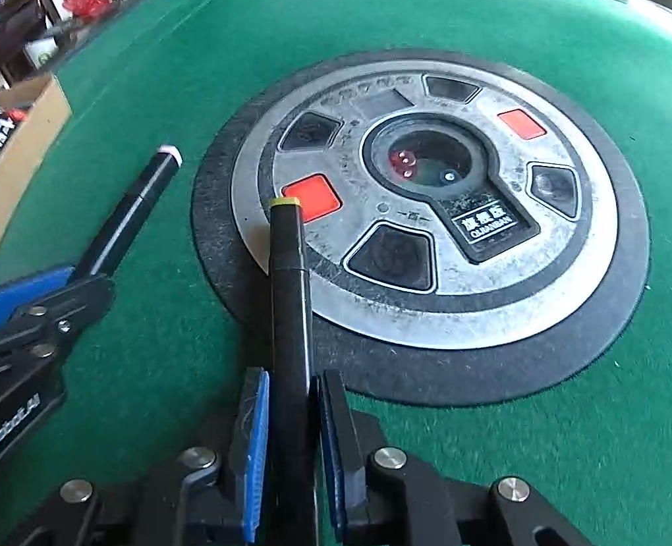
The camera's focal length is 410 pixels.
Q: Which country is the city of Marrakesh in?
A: Morocco
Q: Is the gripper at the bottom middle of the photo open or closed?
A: Closed on a black marker
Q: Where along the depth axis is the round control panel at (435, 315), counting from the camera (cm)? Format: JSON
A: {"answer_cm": 14.5}
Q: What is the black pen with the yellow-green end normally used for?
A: Writing or drawing
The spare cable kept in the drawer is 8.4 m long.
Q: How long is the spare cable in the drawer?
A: 8.4 m
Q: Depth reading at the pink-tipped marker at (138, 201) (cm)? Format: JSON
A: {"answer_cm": 17.6}
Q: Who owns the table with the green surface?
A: Can't tell from the photo
